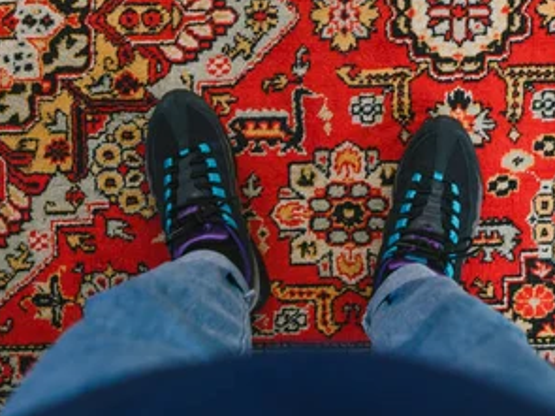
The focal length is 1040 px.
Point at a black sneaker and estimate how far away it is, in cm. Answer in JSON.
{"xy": [198, 187], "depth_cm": 120.5}
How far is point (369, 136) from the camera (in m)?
1.235
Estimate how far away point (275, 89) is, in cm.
122.8
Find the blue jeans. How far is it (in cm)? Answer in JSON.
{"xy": [221, 324], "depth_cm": 103.0}
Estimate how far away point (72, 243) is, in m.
1.233
